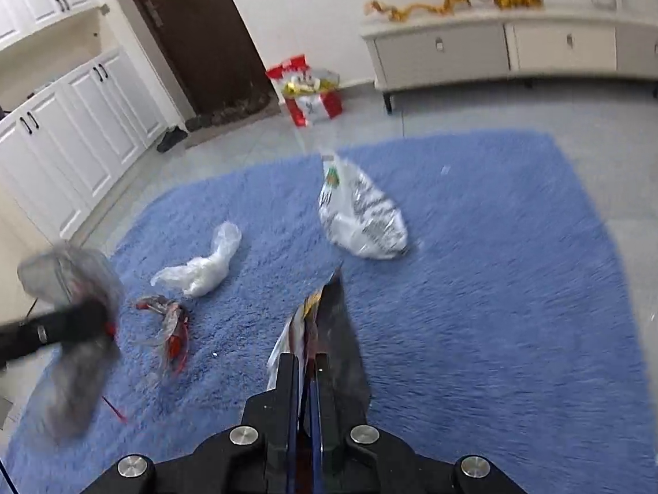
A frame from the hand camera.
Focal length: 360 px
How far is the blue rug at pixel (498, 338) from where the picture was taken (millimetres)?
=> 204 millimetres
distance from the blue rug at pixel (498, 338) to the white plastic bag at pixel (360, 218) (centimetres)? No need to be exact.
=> 15 centimetres
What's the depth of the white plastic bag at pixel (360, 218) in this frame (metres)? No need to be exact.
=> 0.29 metres
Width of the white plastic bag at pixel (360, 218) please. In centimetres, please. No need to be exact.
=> 6 centimetres
